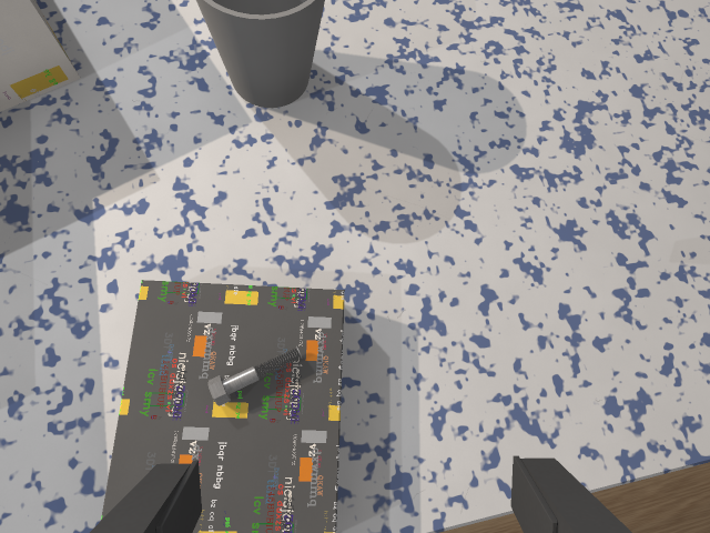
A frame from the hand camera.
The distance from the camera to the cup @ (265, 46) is 284 mm.
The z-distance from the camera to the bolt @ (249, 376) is 253 mm.
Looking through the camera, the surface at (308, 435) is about 257 mm away.
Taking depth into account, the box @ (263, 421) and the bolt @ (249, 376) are 25 mm apart.
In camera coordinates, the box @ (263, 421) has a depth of 257 mm.
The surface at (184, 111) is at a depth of 347 mm.
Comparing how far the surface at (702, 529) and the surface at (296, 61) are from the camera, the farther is the surface at (702, 529).
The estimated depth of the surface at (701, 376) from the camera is 320 mm.
